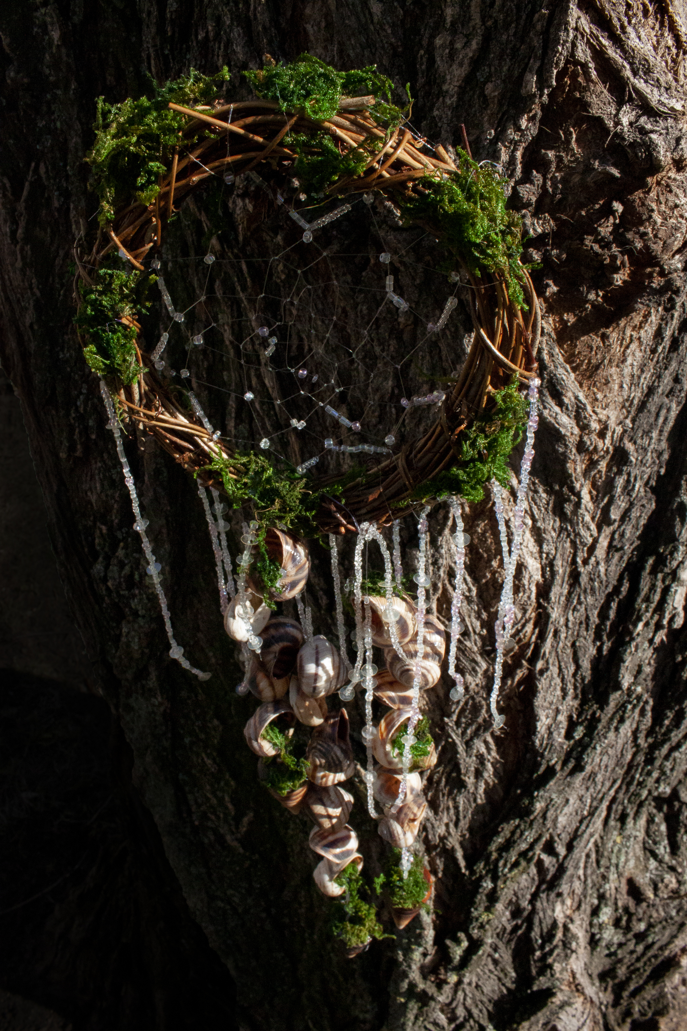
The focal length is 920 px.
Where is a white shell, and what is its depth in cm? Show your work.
Position in the image: (319, 667)
Opposite edges: (316, 634), (321, 695)
Span in pixels = sqrt((321 - 316)^2 + (695 - 634)^2) = 61 px
Physical span ≈ 3.4 cm
Distance from the camera = focal length * physical span / span in pixels = 920 * 3.4 / 61 = 51.3 cm
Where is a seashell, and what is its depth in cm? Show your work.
Position in the image: (287, 563)
Opposite edges: (277, 600), (289, 535)
Span in pixels = sqrt((289 - 277)^2 + (600 - 535)^2) = 66 px
Physical span ≈ 3.5 cm
Distance from the camera = focal length * physical span / span in pixels = 920 * 3.5 / 66 = 48.8 cm
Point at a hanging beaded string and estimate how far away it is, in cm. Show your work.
Position in the image: (416, 678)
Opposite edges: (404, 876), (428, 505)
Span in pixels = sqrt((428 - 404)^2 + (876 - 505)^2) = 372 px
Physical span ≈ 21.1 cm
Distance from the camera = focal length * physical span / span in pixels = 920 * 21.1 / 372 = 52.2 cm
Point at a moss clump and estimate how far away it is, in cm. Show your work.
Position in the image: (142, 139)
Opposite edges: (99, 217), (224, 67)
Span in pixels = sqrt((224 - 99)^2 + (217 - 67)^2) = 195 px
Physical span ≈ 9.5 cm
Distance from the camera = focal length * physical span / span in pixels = 920 * 9.5 / 195 = 44.8 cm
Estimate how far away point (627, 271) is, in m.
0.522
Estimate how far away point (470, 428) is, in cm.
45.4
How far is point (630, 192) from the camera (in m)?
0.503
